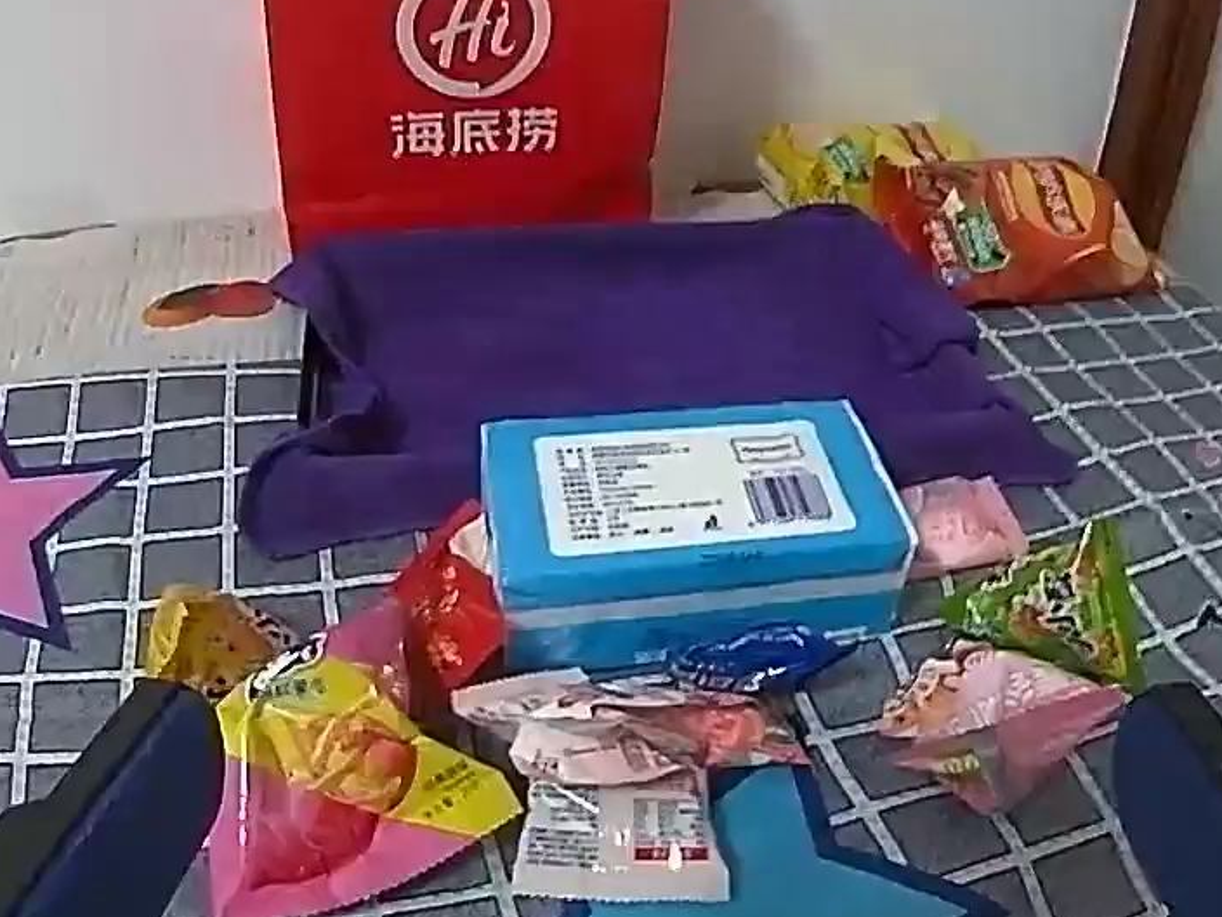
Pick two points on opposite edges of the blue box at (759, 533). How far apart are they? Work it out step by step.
Actual span ~ 15.4 cm
Edges: (492, 550), (908, 524)
Apparent span = sqrt((908 - 492)**2 + (550 - 524)**2) = 417 px
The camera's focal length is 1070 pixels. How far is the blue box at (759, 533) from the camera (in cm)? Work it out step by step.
Distance from the camera = focal length * actual span / apparent span = 1070 * 15.4 / 417 = 39.5 cm
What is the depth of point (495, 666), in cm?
37.0
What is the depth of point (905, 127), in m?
0.740
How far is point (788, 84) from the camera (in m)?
0.764
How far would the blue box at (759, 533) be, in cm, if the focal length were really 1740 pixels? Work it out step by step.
Distance from the camera = focal length * actual span / apparent span = 1740 * 15.4 / 417 = 64.3 cm
